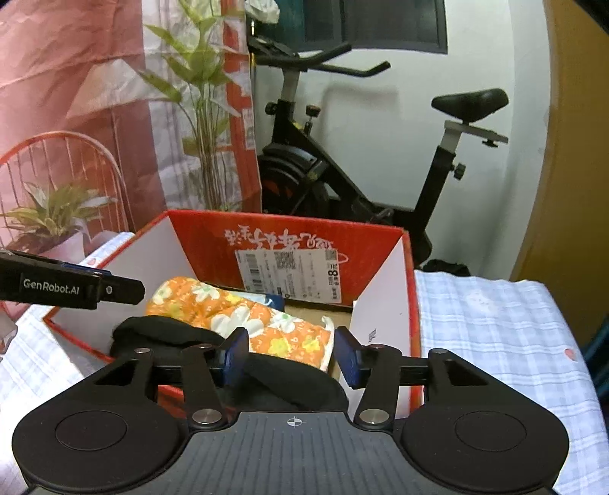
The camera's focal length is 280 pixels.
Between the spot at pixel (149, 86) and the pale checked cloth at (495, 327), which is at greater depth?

the spot at pixel (149, 86)

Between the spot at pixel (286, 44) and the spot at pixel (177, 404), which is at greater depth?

the spot at pixel (286, 44)

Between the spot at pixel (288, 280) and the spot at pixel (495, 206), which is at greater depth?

the spot at pixel (495, 206)

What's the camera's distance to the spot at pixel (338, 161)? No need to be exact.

roughly 47 inches

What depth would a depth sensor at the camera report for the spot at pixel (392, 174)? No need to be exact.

roughly 43 inches

